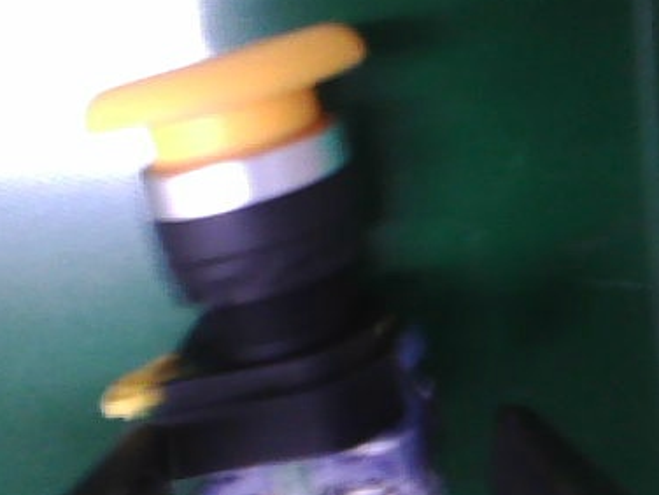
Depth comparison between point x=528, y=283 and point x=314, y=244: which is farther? That would be point x=528, y=283.
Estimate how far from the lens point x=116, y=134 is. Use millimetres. Its depth is about 139mm.
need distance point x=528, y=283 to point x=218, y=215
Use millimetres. They're about 59mm apart.
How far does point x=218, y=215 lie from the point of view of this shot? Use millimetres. Its depth is about 109mm.
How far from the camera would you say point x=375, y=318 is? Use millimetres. That's 113mm.
